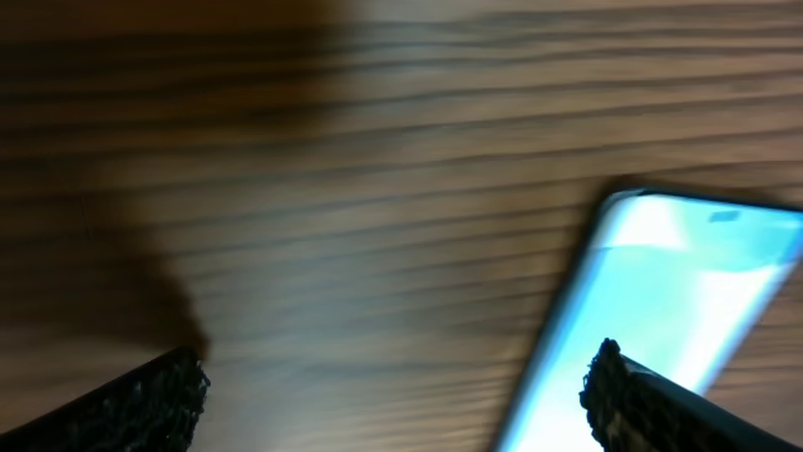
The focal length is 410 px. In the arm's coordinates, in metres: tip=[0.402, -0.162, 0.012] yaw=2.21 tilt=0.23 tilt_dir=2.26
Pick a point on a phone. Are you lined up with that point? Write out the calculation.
Phone: pixel (684, 265)
Where the gripper would land: (384, 322)
Offset right in the picture ≈ 0.086 m
Offset up in the picture ≈ 0.012 m
Picture right, in the arm's axes = (cos(yaw), sin(yaw)) = (cos(2.21), sin(2.21)) = (-0.597, 0.803)
Picture up, in the arm's axes = (-sin(yaw), cos(yaw)) = (-0.803, -0.597)
Move = offset right * picture right + offset up * picture up = 0.086 * (-0.597, 0.803) + 0.012 * (-0.803, -0.597) = (-0.061, 0.062) m
Target = tip + move = (0.402, -0.162) + (-0.061, 0.062) = (0.341, -0.100) m
Length of the move = sqrt((-0.061)^2 + 0.062^2) = 0.087 m
Lined up (within 0.02 m)? 0.087 >= 0.02, so no
